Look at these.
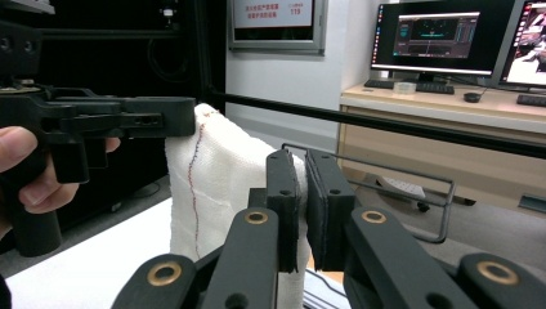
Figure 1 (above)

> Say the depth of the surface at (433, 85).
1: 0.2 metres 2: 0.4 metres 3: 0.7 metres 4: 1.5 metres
4: 1.5 metres
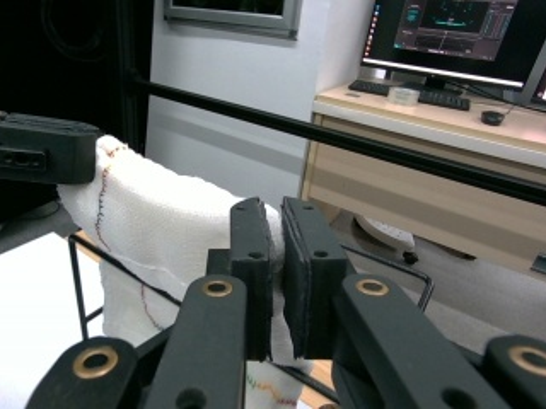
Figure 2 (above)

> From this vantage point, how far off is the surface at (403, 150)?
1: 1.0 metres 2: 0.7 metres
1: 1.0 metres
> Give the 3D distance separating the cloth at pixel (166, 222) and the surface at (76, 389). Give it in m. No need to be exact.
0.1 metres
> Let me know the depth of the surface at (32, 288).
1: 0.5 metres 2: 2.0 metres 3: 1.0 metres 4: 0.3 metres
1: 0.5 metres
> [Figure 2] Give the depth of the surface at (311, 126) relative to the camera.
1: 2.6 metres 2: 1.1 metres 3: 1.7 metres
2: 1.1 metres
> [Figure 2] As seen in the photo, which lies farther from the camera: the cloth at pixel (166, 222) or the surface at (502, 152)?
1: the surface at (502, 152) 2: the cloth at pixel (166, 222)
1: the surface at (502, 152)
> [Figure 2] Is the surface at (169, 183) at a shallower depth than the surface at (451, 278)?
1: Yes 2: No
1: Yes
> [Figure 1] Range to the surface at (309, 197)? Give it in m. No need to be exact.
0.1 metres
